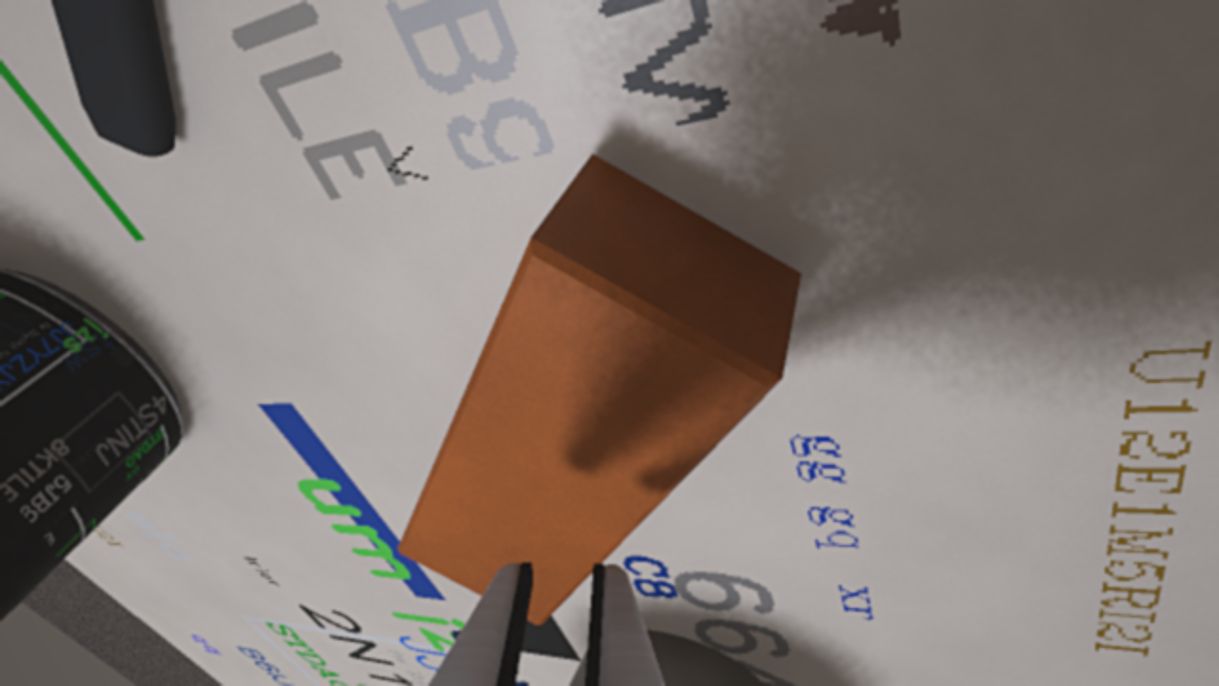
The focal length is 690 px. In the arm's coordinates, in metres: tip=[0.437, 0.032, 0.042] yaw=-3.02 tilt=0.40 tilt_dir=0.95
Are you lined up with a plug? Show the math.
Plug: at (120, 71)
Going straight down, the gripper lands at: (598, 482)
Error right in the picture: about -0.093 m
Error up in the picture: about 0.056 m
Picture right, in the arm's axes = (cos(yaw), sin(yaw)) = (cos(-3.02), sin(-3.02)) = (-0.993, -0.121)
Picture up, in the arm's axes = (-sin(yaw), cos(yaw)) = (0.121, -0.993)
Move = error right * picture right + error up * picture up = -0.093 * (-0.993, -0.121) + 0.056 * (0.121, -0.993) = (0.099, -0.044) m
New position = tip + move = (0.437, 0.032) + (0.099, -0.044) = (0.536, -0.012) m
Distance to move = sqrt(0.099^2 + (-0.044)^2) = 0.108 m
Lined up (within 0.02 m)? 0.108 >= 0.02, so no
